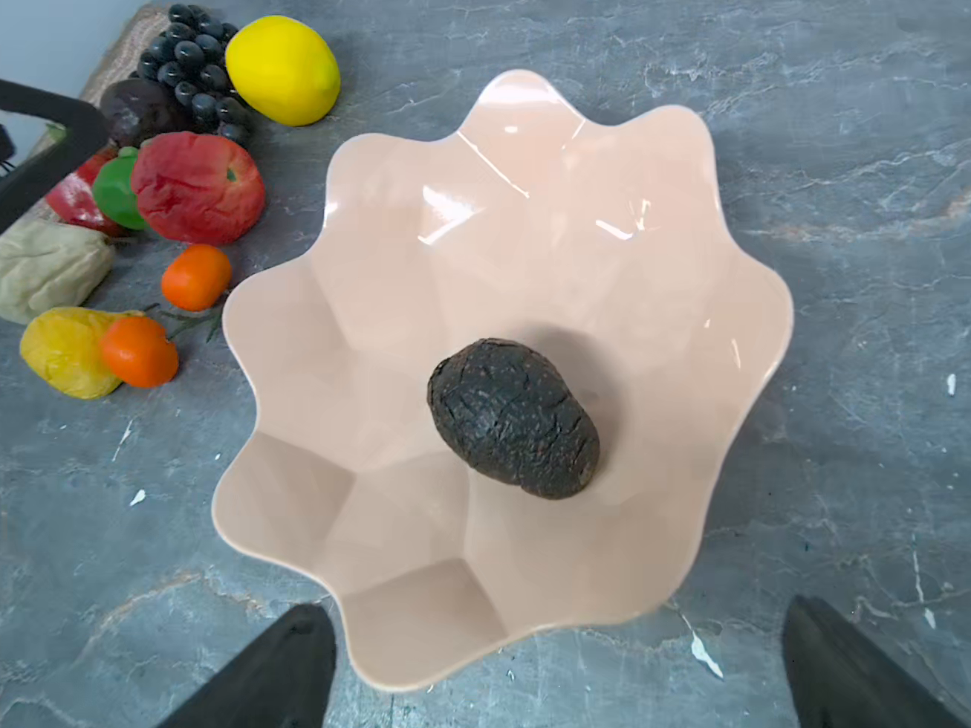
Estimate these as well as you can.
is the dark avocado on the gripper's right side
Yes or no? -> no
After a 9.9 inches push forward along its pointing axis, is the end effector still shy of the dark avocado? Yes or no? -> no
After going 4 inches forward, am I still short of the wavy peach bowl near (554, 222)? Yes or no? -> yes
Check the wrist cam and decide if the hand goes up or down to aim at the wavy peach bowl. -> up
